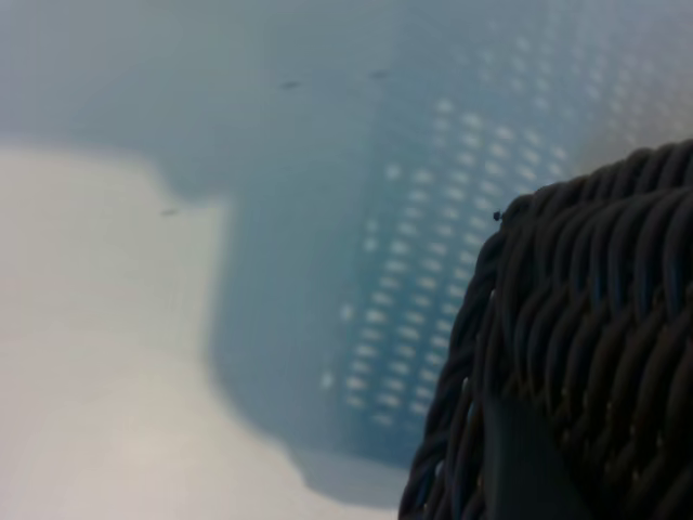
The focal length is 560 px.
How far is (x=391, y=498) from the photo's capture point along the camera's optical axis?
0.239 m

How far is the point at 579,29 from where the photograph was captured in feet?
0.715

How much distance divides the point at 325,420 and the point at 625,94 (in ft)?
0.590

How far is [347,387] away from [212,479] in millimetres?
60

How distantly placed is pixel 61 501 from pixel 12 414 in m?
0.037

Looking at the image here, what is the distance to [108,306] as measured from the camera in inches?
7.29

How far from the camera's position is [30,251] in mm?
174

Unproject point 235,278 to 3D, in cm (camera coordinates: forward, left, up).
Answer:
(19.7, 4.1, -1.2)

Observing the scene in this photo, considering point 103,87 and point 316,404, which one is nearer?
point 103,87

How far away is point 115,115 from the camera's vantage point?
0.567 ft

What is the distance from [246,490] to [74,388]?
0.248 feet

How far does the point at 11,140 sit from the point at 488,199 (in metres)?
0.164

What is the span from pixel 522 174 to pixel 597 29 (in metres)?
0.063

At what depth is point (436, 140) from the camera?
209 mm

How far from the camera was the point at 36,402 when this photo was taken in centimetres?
18.5

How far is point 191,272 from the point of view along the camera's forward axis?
0.191 m

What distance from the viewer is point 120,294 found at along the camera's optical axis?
0.185 metres

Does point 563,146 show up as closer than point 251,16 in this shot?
No

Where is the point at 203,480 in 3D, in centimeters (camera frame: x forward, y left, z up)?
(21.0, 5.6, -8.8)

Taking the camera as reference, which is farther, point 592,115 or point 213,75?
point 592,115

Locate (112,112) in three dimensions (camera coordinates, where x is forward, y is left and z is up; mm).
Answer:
(172, 74, 41)
